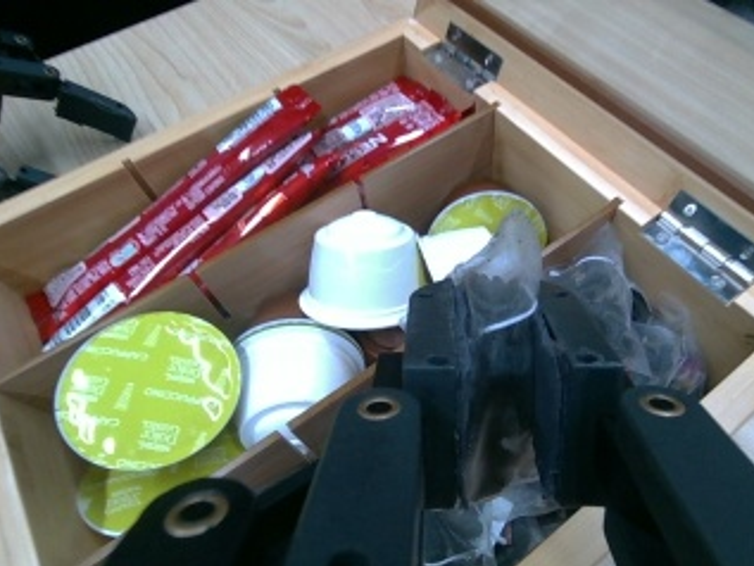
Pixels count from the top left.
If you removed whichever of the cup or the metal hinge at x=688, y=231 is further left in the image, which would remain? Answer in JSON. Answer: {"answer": "the metal hinge"}
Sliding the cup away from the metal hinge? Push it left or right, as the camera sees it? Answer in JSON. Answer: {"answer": "left"}
